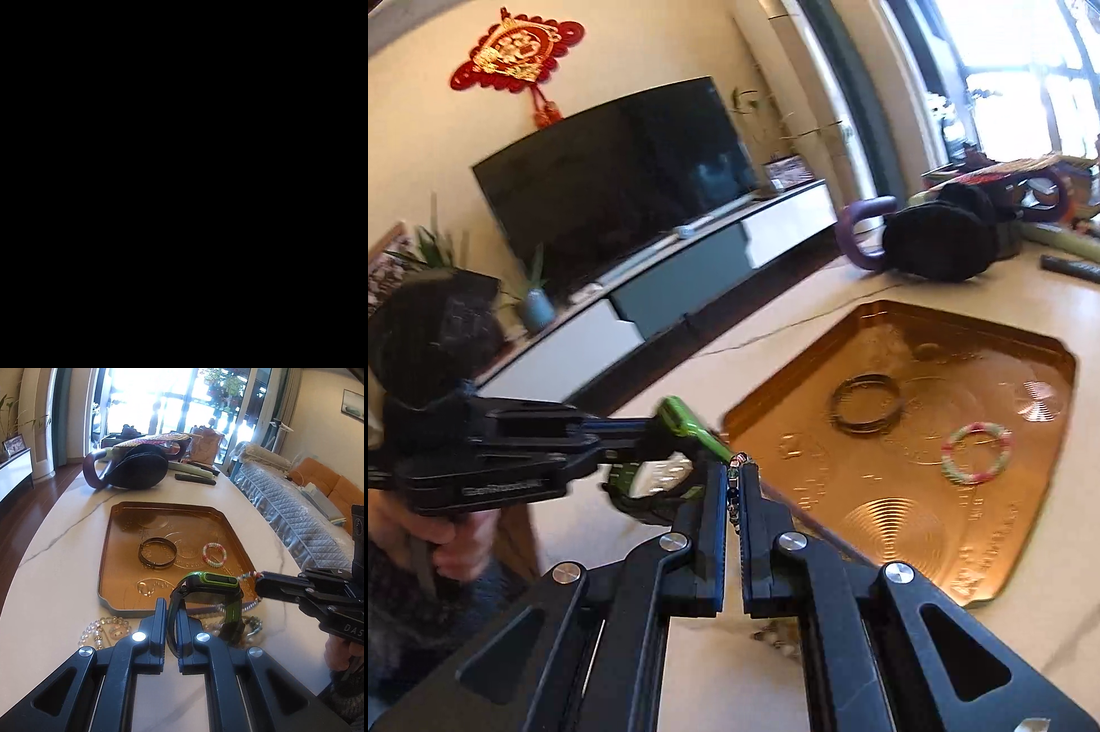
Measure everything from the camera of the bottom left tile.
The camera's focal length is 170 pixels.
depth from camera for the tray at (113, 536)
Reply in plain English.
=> Looks like 11.3 inches.
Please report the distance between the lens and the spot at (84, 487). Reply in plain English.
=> Roughly 15.6 inches.
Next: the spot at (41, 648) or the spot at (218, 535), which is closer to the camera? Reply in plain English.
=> The spot at (41, 648).
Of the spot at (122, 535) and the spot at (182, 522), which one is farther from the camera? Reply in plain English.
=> I think the spot at (182, 522).
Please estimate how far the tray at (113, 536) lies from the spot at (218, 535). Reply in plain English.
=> 8.2 inches
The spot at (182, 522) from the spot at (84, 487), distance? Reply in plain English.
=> That's roughly 11.5 inches.
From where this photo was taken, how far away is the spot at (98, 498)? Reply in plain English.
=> About 14.4 inches.
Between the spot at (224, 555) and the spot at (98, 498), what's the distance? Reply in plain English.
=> Roughly 12.4 inches.
